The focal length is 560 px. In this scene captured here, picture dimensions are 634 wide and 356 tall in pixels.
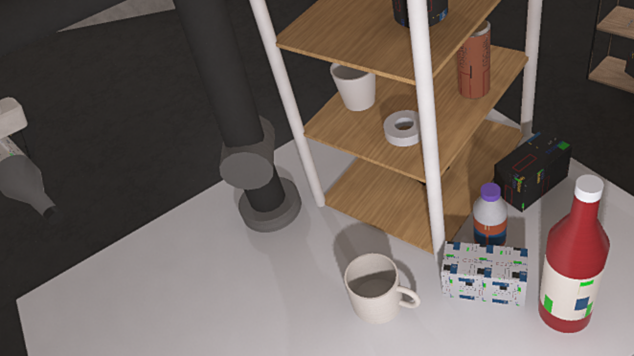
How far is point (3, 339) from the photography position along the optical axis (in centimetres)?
188.4

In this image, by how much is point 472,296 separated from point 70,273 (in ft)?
2.638

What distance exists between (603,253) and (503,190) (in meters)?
0.319

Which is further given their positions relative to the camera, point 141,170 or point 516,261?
point 141,170

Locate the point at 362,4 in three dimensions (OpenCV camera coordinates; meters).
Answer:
(0.073, -0.277, 0.882)

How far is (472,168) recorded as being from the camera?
1111 mm

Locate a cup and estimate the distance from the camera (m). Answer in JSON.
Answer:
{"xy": [354, 89], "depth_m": 0.959}

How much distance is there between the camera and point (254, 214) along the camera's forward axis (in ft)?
3.648

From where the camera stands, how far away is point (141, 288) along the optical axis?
1.090 metres

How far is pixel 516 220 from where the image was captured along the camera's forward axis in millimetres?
1015

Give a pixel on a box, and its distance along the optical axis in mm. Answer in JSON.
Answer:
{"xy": [485, 273], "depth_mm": 874}

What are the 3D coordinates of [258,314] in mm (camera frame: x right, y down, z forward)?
(-105, 243, 995)

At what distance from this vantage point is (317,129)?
0.994m

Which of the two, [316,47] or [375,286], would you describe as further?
[375,286]

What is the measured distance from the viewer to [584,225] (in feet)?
2.303

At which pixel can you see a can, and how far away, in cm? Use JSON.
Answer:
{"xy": [475, 63], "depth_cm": 90.4}

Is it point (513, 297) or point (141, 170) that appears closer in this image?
point (513, 297)

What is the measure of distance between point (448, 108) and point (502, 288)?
1.020ft

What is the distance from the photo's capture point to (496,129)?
117.0 centimetres

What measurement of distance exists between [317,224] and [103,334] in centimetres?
44.9
